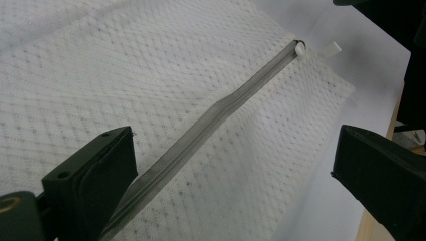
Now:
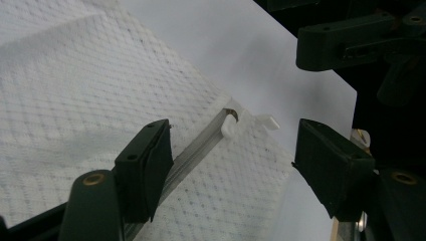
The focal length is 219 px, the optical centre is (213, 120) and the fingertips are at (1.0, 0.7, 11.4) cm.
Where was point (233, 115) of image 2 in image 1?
[303, 43]
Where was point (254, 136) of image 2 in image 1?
[317, 64]
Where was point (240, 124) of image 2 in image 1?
[307, 52]
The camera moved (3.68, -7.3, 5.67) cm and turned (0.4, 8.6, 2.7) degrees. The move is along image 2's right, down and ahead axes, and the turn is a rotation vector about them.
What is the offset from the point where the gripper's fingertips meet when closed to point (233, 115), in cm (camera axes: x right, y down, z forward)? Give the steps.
Match in image 1: (303, 43)
Lens distortion: small
With the camera's turn undone = (303, 43) rotated by (-0.4, -8.6, -2.7) degrees = (263, 45)
Parallax in y = 45 - 115 = -70 px
Pixels from centre = 45 - 120 = -75 px
Depth = (focal length × move down - pixels from centre × move ahead) / parallax = (219 × (-7.3) - (-75) × 5.67) / (-70) = (-1598.7 - (-425.25)) / (-70) = -1173.45 / (-70) = 16.8 cm
Right of the camera = (x - centre x) × depth / focal length = (233 - 213) × 16.8 / 219 = 1.5 cm
Down from the camera = (y - centre y) × depth / focal length = (115 - 120) × 16.8 / 219 = -0.4 cm
Offset = (right, down, depth) - fingertips = (1.5, -0.4, 16.8) - (1.0, 0.7, 11.4) = (0.5, -1.1, 5.4) cm
If I closed now, would that point be between the fingertips? no
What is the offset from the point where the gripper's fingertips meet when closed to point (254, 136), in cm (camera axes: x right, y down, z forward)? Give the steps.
Match in image 1: (317, 64)
Lens distortion: small
With the camera's turn undone = (317, 64) rotated by (-0.4, -8.6, -2.7) degrees = (277, 65)
Parallax in y = 65 - 136 = -71 px
Pixels from centre = 65 - 120 = -55 px
Depth = (focal length × move down - pixels from centre × move ahead) / parallax = (219 × (-7.3) - (-55) × 5.67) / (-71) = (-1598.7 - (-311.85)) / (-71) = -1286.85 / (-71) = 18.1 cm
Right of the camera = (x - centre x) × depth / focal length = (254 - 213) × 18.1 / 219 = 3.4 cm
Down from the camera = (y - centre y) × depth / focal length = (136 - 120) × 18.1 / 219 = 1.3 cm
Offset = (right, down, depth) - fingertips = (3.4, 1.3, 18.1) - (1.0, 0.7, 11.4) = (2.4, 0.6, 6.7) cm
If I closed now, would that point be between the fingertips? no
